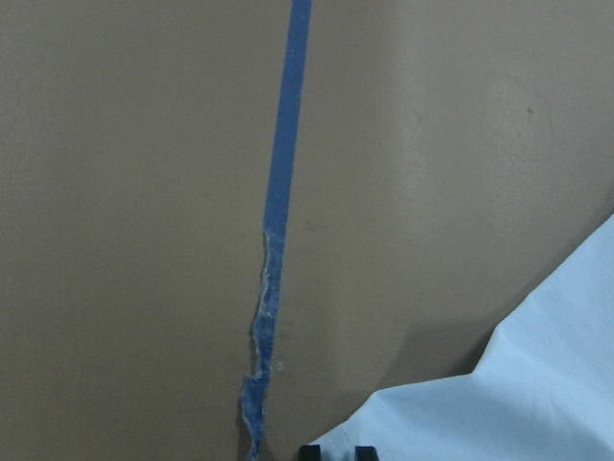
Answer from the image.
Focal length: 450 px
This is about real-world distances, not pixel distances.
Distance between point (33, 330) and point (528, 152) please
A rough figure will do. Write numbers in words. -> twenty-three centimetres
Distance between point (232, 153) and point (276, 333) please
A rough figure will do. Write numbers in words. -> eight centimetres
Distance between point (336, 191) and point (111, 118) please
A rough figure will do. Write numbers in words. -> ten centimetres
